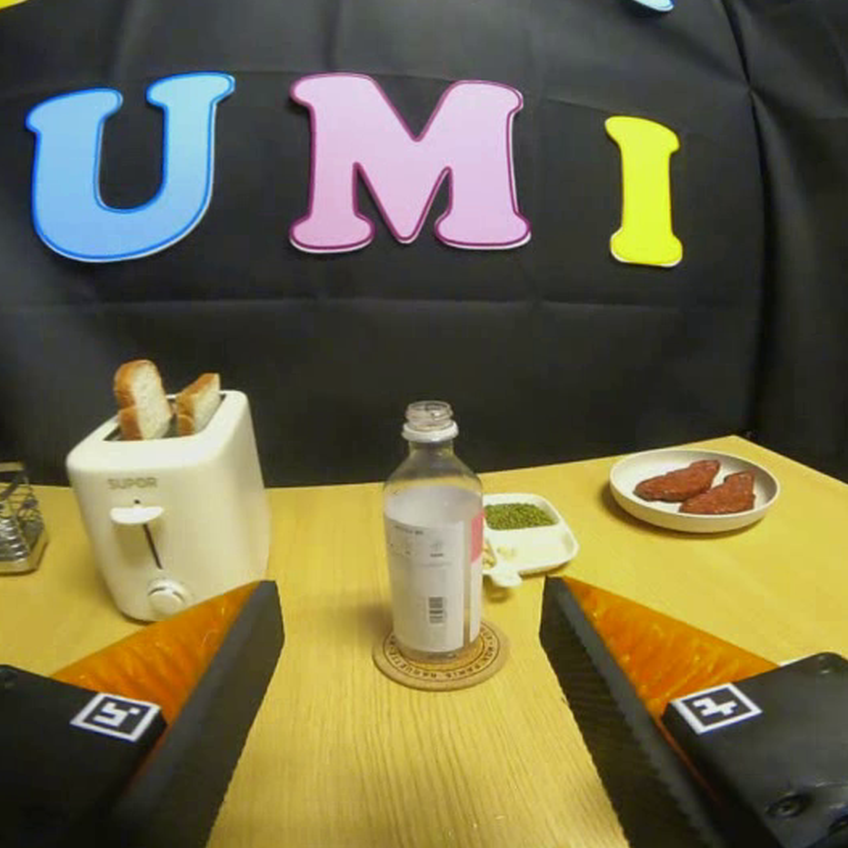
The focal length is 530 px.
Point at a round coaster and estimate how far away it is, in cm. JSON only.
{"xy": [478, 662], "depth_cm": 29.8}
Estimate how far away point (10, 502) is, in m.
0.365
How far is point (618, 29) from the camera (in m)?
0.760
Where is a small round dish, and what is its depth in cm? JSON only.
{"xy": [642, 465], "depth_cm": 60.7}
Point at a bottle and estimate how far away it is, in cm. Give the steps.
Pixel: (436, 489)
Edge pixels: (386, 531), (483, 531)
Apparent size = 483 - 386 = 97 px
Physical size: about 5.6 cm
Depth = focal length * physical size / apparent size = 530 * 5.6 / 97 = 30.6 cm
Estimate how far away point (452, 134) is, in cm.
69.4
